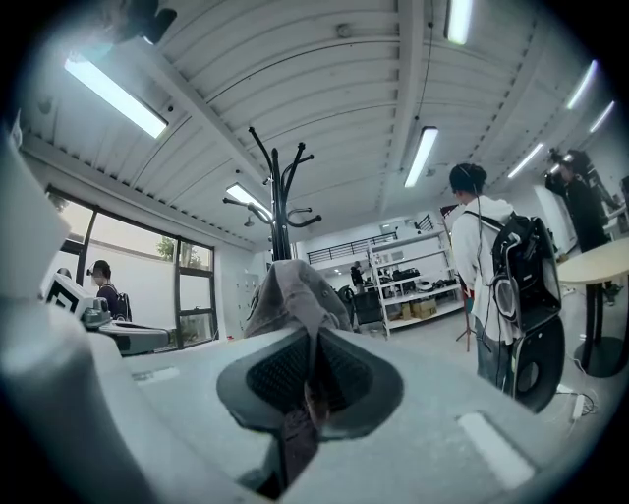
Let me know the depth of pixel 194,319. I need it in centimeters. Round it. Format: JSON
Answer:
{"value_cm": 237}
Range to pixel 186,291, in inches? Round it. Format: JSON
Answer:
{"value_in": 92}
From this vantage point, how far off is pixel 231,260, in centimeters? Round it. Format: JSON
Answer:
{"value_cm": 334}
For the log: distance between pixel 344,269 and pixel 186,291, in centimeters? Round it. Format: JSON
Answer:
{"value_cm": 533}
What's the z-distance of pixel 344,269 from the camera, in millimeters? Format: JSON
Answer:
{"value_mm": 6109}
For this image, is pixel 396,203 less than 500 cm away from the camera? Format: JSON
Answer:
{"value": true}
